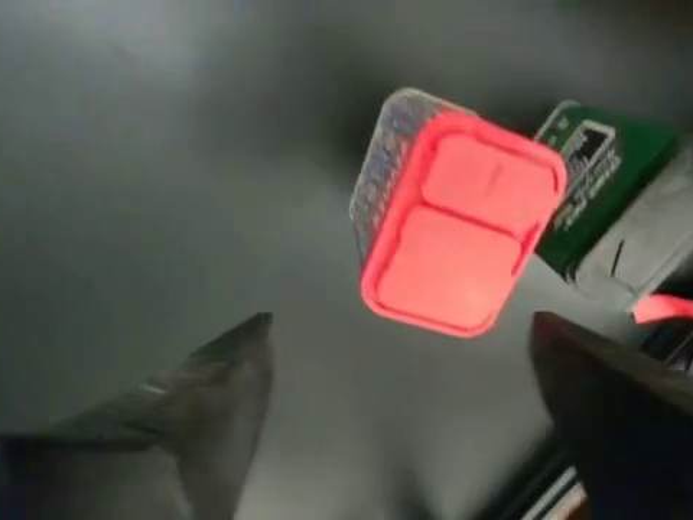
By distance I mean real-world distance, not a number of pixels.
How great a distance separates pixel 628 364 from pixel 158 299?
21.5cm

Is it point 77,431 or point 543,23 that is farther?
point 543,23

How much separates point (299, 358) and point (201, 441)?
0.613 feet

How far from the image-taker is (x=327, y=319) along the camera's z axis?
24.3 cm

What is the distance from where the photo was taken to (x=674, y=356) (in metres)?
0.24

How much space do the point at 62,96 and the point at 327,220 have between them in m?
0.12

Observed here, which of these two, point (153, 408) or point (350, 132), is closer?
point (153, 408)

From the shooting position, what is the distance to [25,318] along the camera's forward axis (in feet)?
0.79

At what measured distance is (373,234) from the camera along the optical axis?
0.14 m

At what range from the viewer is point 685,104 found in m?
0.20

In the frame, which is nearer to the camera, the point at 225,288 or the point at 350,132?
the point at 350,132

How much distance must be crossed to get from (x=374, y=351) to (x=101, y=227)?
0.481 feet

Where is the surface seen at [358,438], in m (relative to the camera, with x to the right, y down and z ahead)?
(0.008, 0.106, 0.278)

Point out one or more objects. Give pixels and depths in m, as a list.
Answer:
- green tin (602,188): 0.151 m

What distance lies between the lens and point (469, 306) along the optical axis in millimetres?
141

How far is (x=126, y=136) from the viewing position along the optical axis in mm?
203

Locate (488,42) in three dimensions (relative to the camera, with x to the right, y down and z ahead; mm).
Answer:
(58, -88, 186)

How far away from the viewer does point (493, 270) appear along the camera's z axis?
13.5 centimetres
